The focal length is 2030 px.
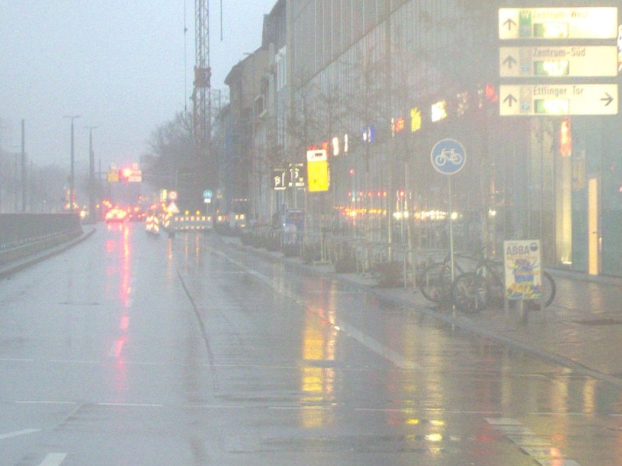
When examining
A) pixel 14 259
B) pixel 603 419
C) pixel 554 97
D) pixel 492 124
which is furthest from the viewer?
pixel 603 419

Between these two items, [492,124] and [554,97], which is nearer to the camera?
[554,97]

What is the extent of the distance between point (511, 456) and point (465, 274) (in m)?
7.82

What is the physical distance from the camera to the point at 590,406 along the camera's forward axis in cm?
6392

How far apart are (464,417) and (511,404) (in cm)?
494

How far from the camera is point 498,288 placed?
33.6m

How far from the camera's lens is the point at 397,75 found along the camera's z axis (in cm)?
3019

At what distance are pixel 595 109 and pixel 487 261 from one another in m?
2.74

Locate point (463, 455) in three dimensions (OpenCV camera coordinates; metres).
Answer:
(2.61, 3.79, 34.72)

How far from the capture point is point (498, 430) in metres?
29.9

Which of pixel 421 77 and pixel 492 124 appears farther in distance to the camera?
pixel 492 124

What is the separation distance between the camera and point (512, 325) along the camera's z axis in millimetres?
30027

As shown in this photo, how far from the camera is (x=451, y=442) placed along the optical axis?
34834 mm

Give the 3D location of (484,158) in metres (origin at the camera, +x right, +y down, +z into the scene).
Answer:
(2.94, -1.26, 34.40)

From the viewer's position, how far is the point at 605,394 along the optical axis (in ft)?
210

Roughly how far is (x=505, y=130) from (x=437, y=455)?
5.65 metres

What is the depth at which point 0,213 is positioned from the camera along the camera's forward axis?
4918cm

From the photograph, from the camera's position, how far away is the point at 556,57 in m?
29.9

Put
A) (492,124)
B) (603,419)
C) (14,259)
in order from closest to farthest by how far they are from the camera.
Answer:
(492,124) < (14,259) < (603,419)

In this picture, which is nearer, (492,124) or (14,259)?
(492,124)

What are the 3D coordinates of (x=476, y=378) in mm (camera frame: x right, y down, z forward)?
(2853, 2482, 34878)

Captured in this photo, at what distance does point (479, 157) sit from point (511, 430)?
6.34 metres

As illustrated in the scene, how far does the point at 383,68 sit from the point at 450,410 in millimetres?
7334
